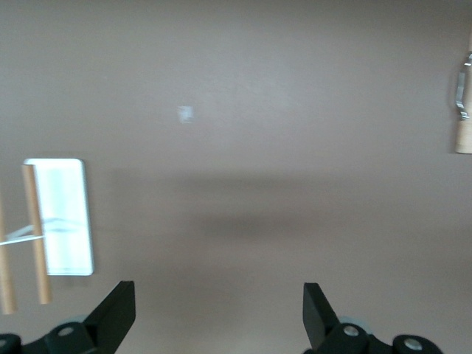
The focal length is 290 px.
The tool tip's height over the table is 39.3 cm.
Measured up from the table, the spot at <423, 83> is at 0.0 cm.
